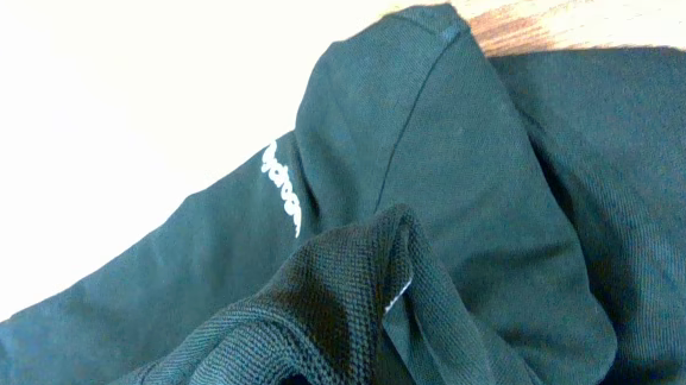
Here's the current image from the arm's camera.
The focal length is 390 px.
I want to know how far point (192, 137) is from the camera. 10.4 in.
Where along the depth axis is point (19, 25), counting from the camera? 13.2 in.
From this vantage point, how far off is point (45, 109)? 12.6 in.
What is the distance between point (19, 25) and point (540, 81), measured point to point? 16.1 in.
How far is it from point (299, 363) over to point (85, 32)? 13.5 in.
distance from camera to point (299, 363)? 2.7 in.
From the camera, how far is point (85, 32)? 12.0 in.
